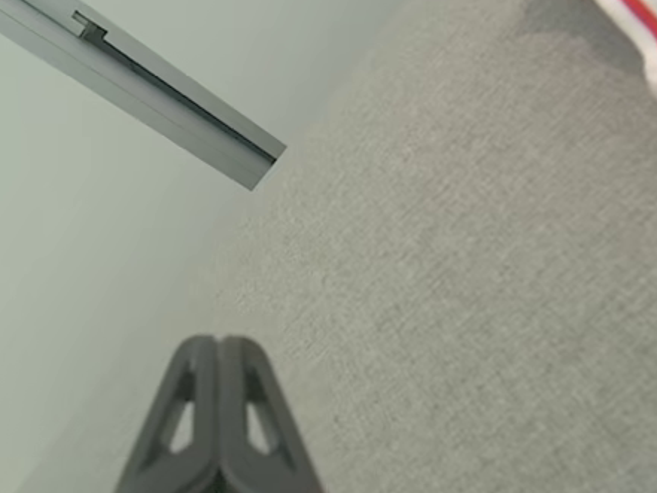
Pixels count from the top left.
depth at pixel [96, 216]: 78.6cm
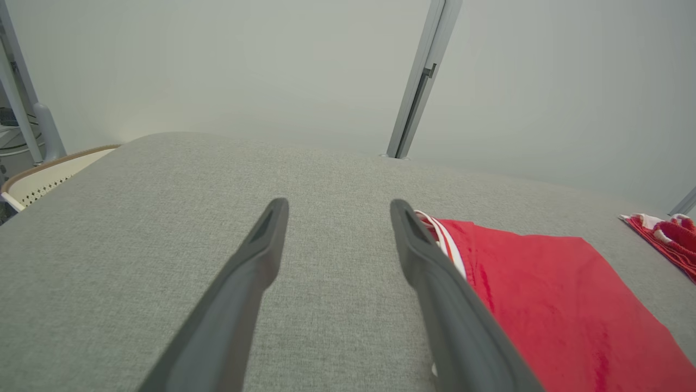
depth at pixel [292, 174]: 36.6cm
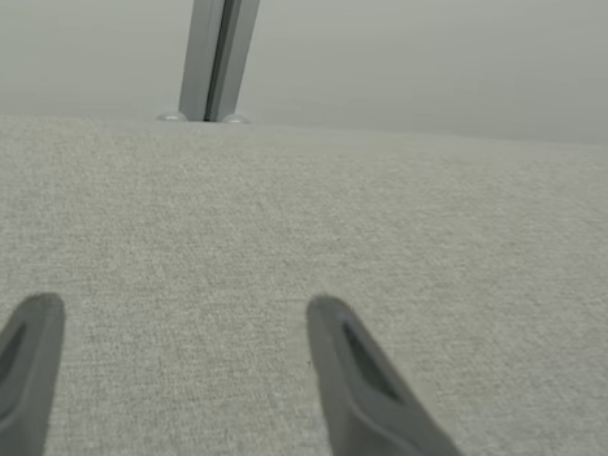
depth at pixel [357, 29]: 68.9cm
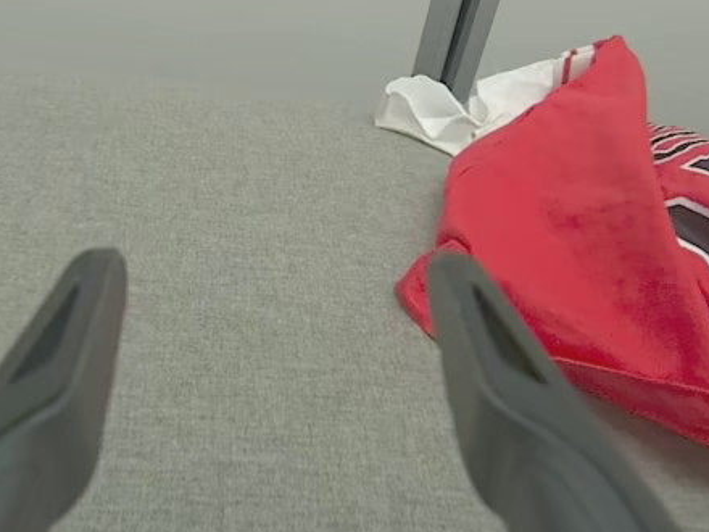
depth at pixel [228, 33]: 73.6cm
